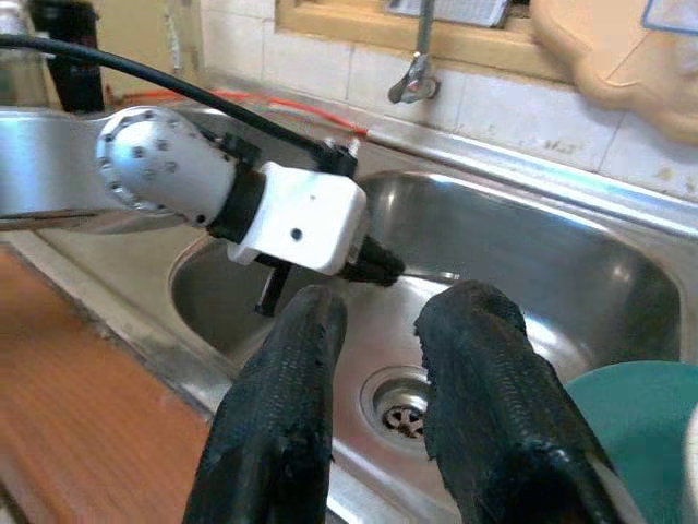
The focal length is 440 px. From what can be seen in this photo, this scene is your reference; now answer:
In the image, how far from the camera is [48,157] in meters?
0.207

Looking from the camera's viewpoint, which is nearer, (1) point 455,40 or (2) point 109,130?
(2) point 109,130

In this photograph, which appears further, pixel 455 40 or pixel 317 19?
pixel 317 19

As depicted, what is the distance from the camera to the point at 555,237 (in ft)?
1.505

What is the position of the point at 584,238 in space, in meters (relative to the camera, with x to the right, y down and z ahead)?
(0.238, -0.020, 0.442)

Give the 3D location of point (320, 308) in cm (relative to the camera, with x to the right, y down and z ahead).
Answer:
(-0.6, 1.0, 8.8)

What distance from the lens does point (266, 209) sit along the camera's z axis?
0.796ft

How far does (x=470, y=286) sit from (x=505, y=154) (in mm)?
493

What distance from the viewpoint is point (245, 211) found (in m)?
0.246

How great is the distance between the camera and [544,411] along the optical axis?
0.197ft

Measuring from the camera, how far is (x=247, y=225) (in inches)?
9.80

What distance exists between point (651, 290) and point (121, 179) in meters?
0.418

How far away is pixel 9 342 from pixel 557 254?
1.525 feet

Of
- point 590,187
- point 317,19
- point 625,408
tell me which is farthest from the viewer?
point 317,19

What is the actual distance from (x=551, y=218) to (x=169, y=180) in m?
0.382

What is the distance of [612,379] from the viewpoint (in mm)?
199

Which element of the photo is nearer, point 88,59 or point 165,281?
point 88,59

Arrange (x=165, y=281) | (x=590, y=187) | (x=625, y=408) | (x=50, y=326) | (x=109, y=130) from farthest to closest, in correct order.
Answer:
(x=590, y=187)
(x=165, y=281)
(x=50, y=326)
(x=109, y=130)
(x=625, y=408)

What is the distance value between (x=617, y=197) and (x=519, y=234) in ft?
0.359

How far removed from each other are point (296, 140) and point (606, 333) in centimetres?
37.5

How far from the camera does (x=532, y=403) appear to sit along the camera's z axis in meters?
0.061

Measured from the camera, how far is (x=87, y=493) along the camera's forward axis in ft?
0.568

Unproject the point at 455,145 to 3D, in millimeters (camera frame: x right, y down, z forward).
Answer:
(137, -145, 565)
